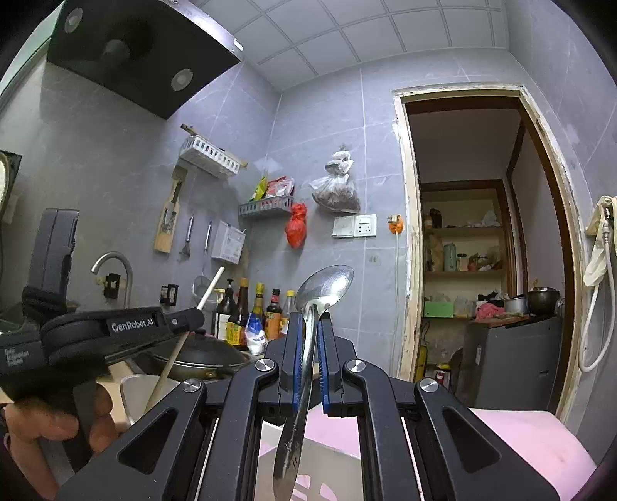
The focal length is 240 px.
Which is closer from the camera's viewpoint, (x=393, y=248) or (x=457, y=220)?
(x=393, y=248)

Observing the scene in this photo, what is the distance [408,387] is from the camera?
0.071 m

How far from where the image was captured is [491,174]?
158.8 cm

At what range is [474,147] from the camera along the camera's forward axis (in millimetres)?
1434

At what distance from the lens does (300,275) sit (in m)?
0.976

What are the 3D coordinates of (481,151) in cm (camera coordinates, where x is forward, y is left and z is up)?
(143.1, -147.1, 89.0)

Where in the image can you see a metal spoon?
(322, 287)

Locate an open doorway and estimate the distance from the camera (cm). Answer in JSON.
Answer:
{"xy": [475, 250], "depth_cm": 171.8}

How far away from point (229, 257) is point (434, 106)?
4.122 feet

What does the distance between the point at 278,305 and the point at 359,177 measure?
2.058 feet

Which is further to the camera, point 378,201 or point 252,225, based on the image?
point 252,225

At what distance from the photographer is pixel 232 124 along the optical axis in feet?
3.432

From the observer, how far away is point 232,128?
104.6cm

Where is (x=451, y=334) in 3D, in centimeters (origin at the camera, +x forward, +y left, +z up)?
(162.0, -120.4, -63.9)

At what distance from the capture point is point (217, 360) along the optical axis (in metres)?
0.506

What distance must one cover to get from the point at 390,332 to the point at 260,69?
165.7cm

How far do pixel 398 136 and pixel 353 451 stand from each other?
3.530 ft

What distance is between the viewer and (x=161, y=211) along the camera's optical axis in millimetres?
761

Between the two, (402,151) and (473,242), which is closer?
(402,151)

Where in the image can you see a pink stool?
(520, 443)
